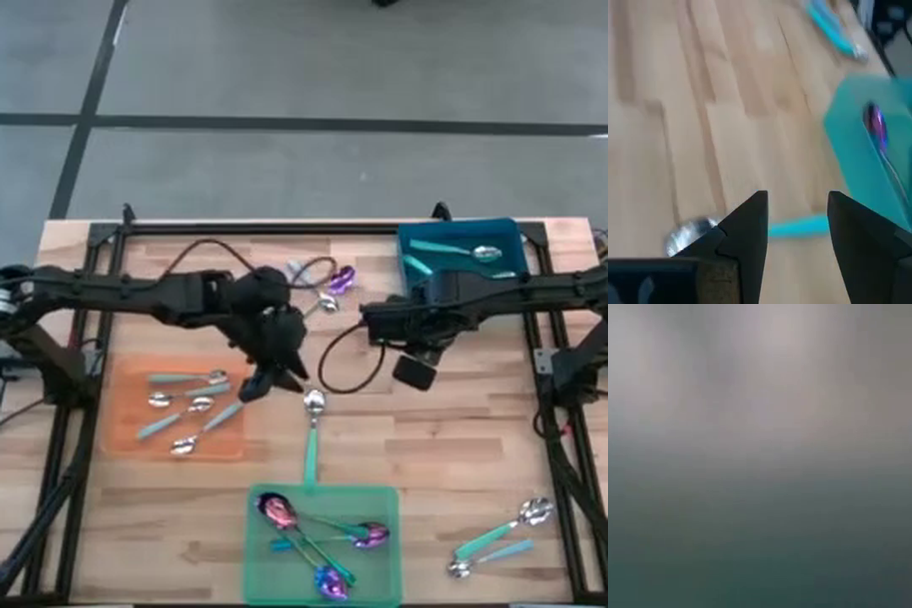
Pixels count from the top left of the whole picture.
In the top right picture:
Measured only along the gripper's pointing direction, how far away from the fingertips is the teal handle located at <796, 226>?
5.1 in from the fingertips.
